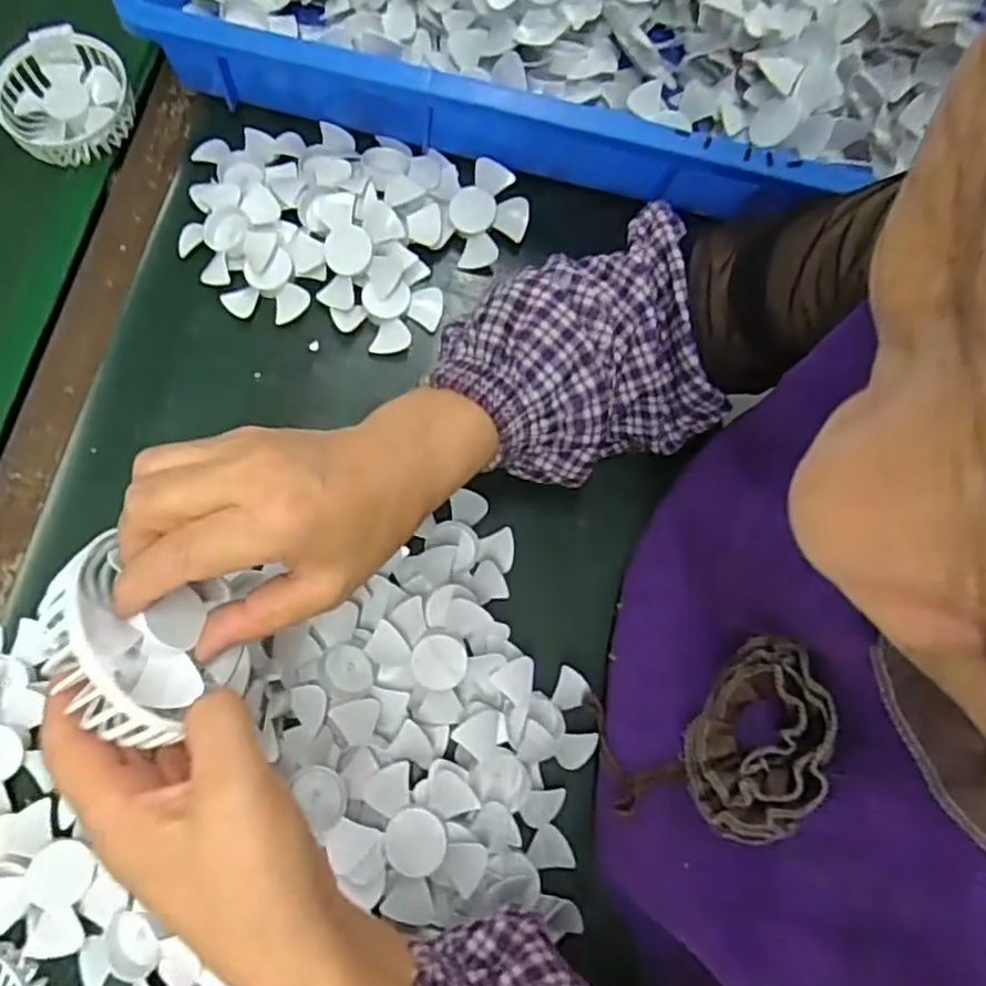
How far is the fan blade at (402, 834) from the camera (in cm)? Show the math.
Endpoints: (404, 762), (403, 923)
True size ≈ 8.4 cm
Size in pixels = √((404 - 403)² + (923 - 762)²) = 161 px
Focal length ≈ 710 px
Distance = focal length × true size / size in pixels = 710 × 8.4 / 161 = 37.0 cm
